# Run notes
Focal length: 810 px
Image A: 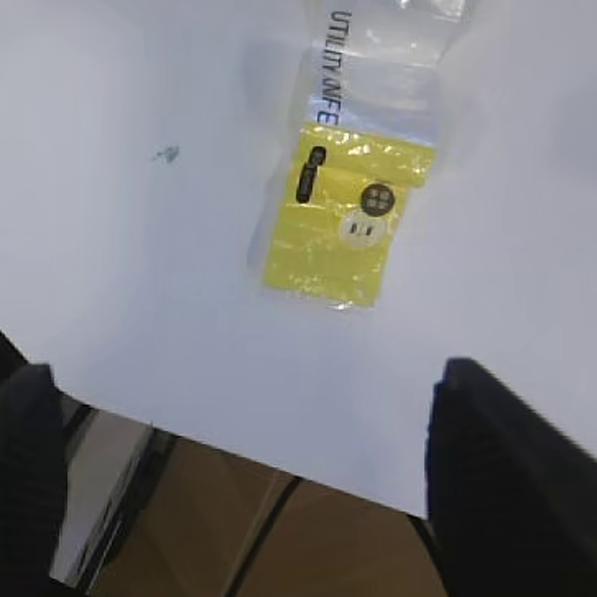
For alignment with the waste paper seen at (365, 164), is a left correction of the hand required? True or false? false
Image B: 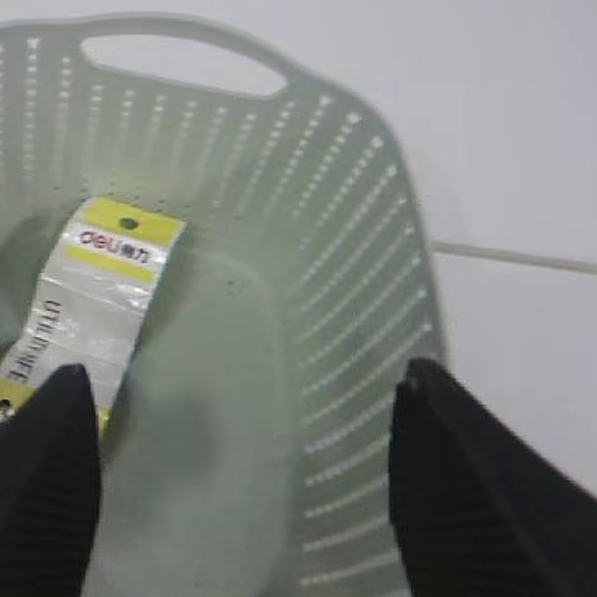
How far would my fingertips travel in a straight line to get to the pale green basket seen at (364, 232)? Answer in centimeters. 14.8cm
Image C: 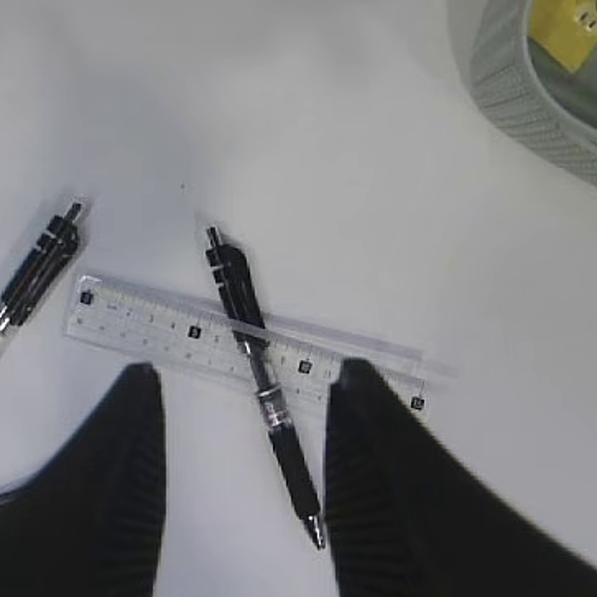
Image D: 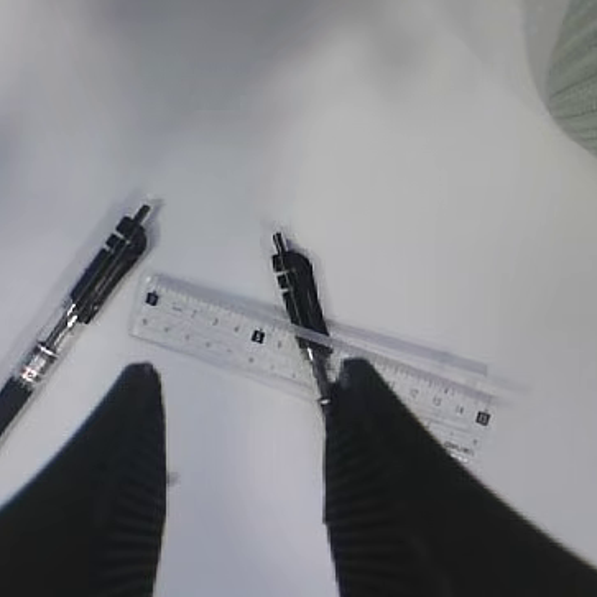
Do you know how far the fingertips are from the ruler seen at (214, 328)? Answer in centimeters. 23.7cm
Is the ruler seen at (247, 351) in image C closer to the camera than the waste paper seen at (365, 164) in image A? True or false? false
